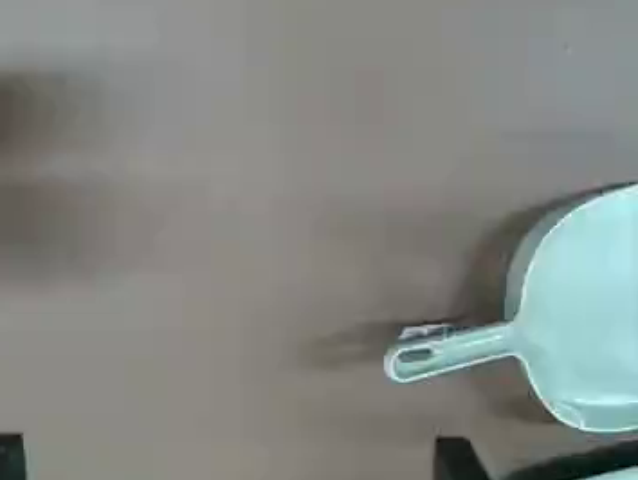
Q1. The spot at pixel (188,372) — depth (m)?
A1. approx. 0.663 metres

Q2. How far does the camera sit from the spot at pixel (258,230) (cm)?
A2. approx. 65.0 centimetres

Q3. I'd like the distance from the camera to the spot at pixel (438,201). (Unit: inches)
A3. approx. 26.1 inches

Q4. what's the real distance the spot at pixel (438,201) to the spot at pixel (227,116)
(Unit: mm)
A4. approx. 211 millimetres

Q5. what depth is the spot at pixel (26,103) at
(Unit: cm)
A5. approx. 61.4 centimetres

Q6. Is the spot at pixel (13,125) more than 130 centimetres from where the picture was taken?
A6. no

